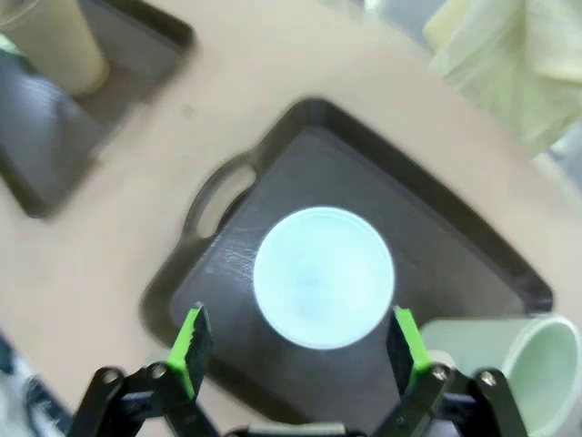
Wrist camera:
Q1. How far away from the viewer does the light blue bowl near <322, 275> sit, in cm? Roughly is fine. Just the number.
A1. 27

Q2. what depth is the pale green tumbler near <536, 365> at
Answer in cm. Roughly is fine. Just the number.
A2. 20

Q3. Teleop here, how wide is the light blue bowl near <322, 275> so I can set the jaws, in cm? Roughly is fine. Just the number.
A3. 12

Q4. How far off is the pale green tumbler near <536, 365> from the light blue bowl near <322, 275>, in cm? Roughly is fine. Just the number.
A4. 20

